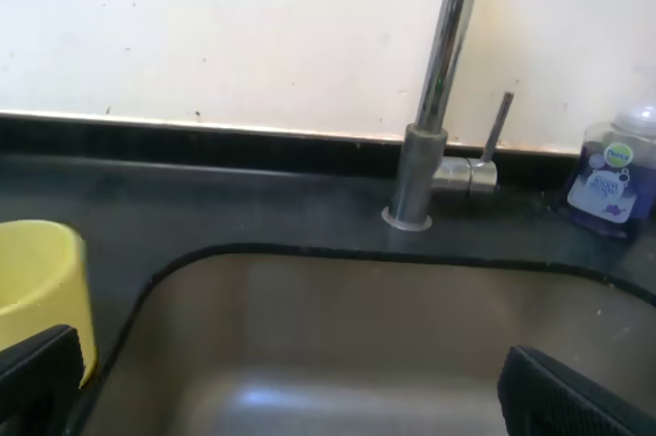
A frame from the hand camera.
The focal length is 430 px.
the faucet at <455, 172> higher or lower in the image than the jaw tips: higher
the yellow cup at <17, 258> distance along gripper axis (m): 0.12
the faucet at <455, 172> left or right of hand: right
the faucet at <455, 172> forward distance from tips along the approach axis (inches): 12
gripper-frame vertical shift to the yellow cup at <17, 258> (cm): down 6
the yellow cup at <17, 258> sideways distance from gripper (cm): left 15
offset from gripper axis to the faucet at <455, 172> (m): right 0.15, then down 0.08
